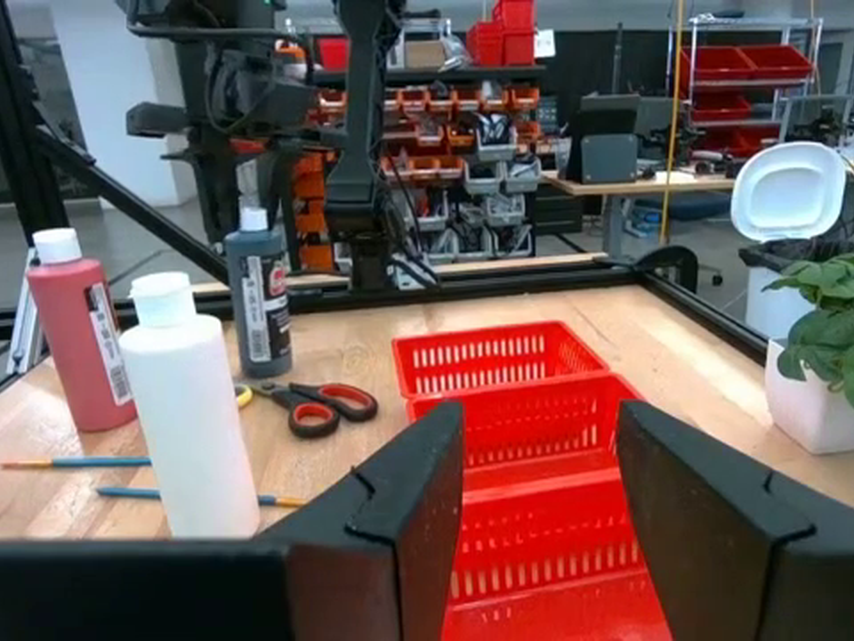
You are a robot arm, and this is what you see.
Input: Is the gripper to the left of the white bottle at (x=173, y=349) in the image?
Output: No.
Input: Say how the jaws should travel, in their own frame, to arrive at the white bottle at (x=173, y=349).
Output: 16.8cm to the left; 5.8cm down; 16.9cm forward.
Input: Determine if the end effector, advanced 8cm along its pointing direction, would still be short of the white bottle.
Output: Yes.
